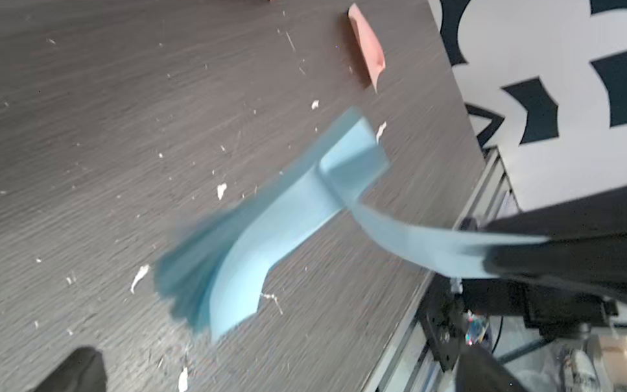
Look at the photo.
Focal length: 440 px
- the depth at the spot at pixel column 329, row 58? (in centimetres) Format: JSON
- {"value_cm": 41.3}
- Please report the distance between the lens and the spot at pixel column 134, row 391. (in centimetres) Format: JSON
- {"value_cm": 22.7}
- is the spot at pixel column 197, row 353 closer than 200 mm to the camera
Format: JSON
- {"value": false}
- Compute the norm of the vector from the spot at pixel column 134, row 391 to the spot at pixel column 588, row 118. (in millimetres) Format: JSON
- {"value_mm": 706}
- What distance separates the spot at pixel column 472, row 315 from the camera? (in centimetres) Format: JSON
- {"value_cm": 53.2}
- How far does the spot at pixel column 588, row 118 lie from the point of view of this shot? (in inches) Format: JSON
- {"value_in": 27.0}
